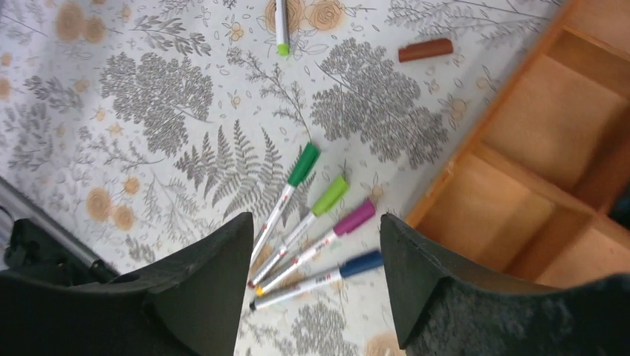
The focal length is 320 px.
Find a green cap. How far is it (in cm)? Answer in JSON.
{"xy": [339, 187], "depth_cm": 28.1}
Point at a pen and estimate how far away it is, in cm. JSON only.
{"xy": [364, 211], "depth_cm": 27.5}
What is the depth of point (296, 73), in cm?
29.9
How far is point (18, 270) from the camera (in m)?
0.352
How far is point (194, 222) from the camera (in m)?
0.338
